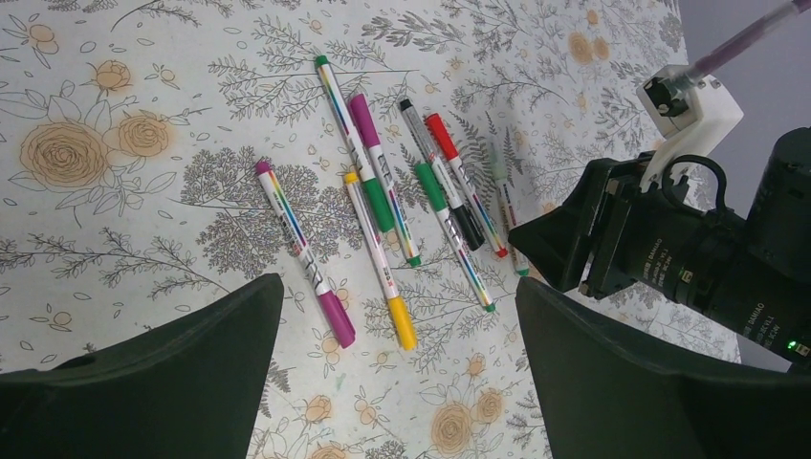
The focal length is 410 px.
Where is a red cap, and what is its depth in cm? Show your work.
Location: (434, 123)
Endpoints: (430, 114), (452, 158)
Size in pixels = sqrt((452 - 430)^2 + (158 - 114)^2) = 49 px
Actual size: about 4.1 cm
Distance from the camera = focal length * actual size / size in pixels = 410 * 4.1 / 49 = 34.3 cm
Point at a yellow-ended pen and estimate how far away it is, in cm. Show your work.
Location: (398, 308)
Endpoints: (350, 172), (411, 348)
Size in pixels = sqrt((411 - 350)^2 + (348 - 172)^2) = 186 px
Actual size: about 14.2 cm
Distance from the camera = focal length * actual size / size in pixels = 410 * 14.2 / 186 = 31.3 cm
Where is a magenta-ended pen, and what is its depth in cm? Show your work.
Location: (330, 303)
Endpoints: (259, 161), (350, 344)
Size in pixels = sqrt((350 - 259)^2 + (344 - 161)^2) = 204 px
Actual size: about 14.1 cm
Distance from the camera = focal length * actual size / size in pixels = 410 * 14.1 / 204 = 28.3 cm
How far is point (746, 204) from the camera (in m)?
0.59
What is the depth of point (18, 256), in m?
0.22
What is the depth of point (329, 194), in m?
0.31
